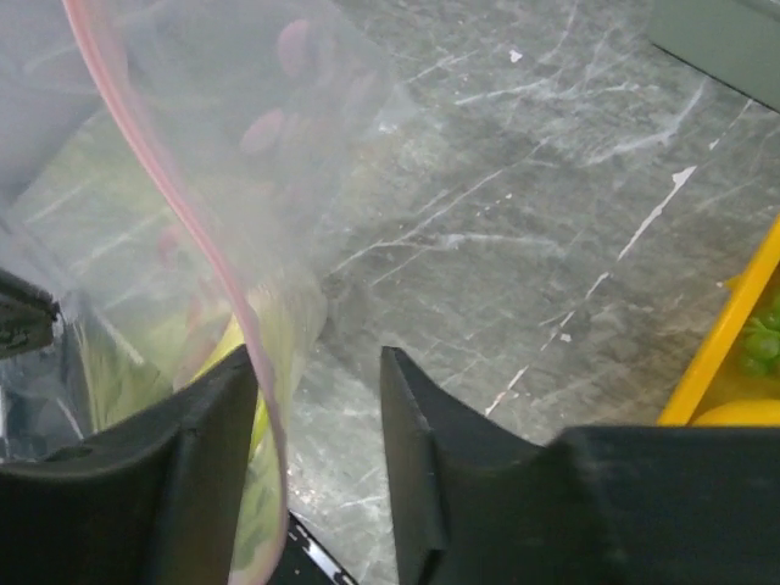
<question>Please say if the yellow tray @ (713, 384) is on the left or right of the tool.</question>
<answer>right</answer>
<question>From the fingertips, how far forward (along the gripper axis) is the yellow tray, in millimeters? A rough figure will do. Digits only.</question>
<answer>109</answer>
